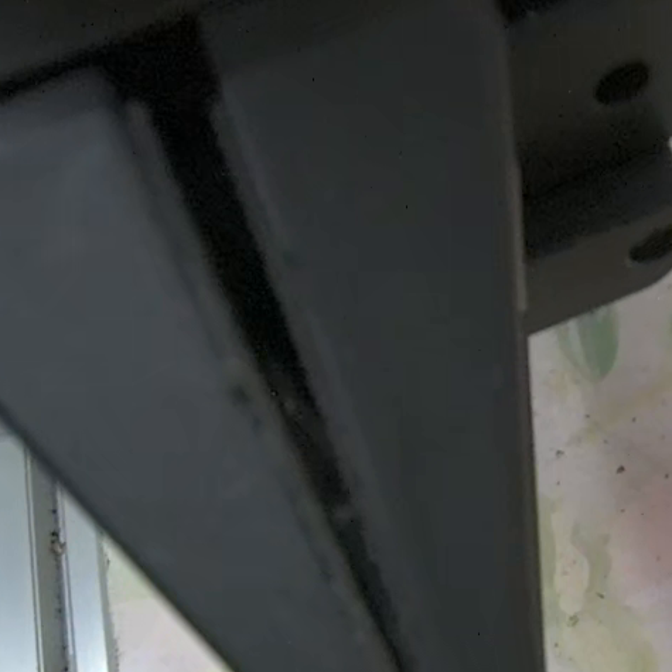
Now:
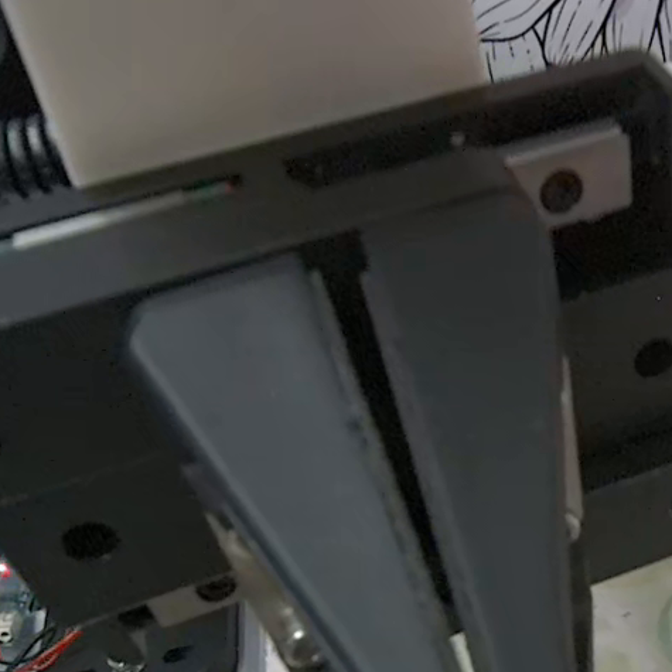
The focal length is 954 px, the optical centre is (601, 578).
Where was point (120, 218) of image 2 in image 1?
moved
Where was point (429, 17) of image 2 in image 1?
out of view
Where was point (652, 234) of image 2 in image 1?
moved
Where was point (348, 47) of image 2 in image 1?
out of view
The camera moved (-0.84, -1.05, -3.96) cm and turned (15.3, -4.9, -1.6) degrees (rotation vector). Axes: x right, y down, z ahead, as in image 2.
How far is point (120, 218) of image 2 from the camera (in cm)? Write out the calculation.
Same point in image 1: it moved, so can't triangulate
Depth ≈ 10.8 cm
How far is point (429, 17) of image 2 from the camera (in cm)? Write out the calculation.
Same point in image 1: out of view, so can't triangulate
Depth ≈ 11.3 cm
